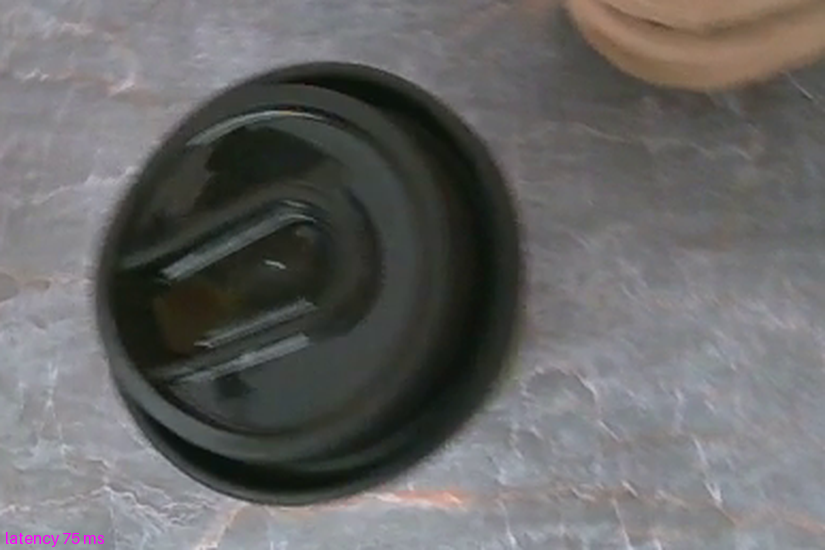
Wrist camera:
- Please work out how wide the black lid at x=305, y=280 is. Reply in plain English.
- The black lid at x=305, y=280 is roughly 88 millimeters across.
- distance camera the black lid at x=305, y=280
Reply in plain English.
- The distance between the lens and the black lid at x=305, y=280 is 153 millimeters.
